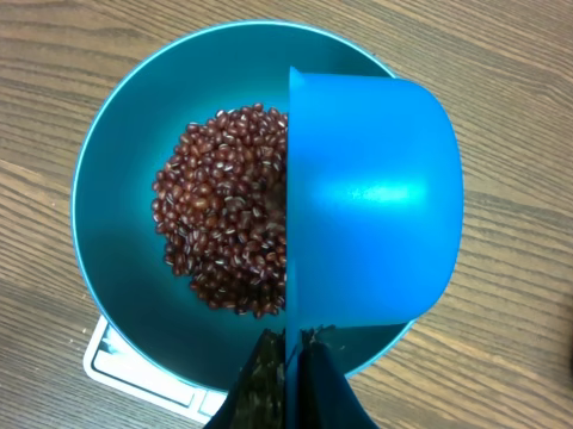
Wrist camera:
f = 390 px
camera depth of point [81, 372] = 260 mm
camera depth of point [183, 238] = 219 mm
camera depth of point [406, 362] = 272 mm
